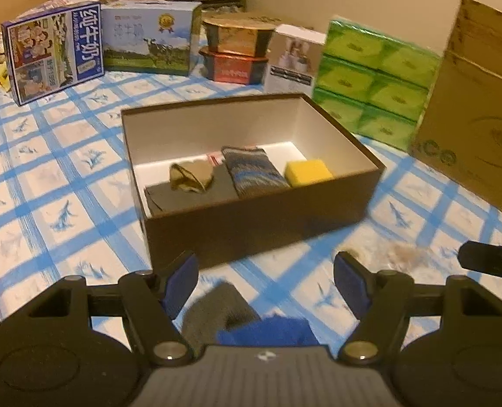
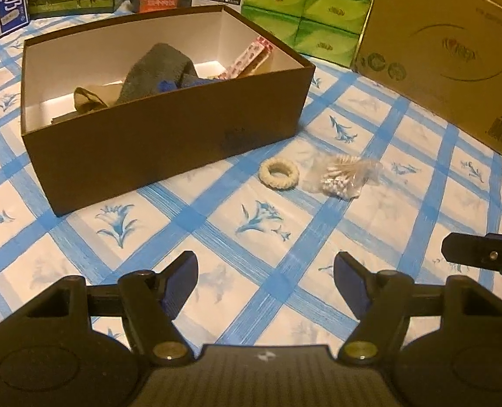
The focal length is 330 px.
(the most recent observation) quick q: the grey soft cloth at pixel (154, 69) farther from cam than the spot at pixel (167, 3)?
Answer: Nope.
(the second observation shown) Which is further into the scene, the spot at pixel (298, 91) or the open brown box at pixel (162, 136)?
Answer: The spot at pixel (298, 91).
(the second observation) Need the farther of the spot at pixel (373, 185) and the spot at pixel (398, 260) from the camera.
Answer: The spot at pixel (373, 185).
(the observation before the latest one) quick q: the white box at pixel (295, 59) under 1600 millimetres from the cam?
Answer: Yep.
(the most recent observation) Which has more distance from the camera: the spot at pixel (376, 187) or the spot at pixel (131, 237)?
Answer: The spot at pixel (376, 187).
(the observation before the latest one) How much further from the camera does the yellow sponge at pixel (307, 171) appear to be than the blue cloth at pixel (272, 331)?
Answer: Roughly 205 millimetres.
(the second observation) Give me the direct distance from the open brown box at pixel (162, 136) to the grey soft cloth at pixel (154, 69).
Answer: Roughly 126 millimetres.
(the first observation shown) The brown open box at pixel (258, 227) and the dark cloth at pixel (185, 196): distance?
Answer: Roughly 149 millimetres.
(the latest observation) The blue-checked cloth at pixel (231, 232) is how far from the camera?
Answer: Roughly 344 millimetres.
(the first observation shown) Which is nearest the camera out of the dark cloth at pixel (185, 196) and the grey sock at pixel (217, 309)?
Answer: The grey sock.
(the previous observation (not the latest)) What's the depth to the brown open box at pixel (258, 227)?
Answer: Roughly 403 millimetres.
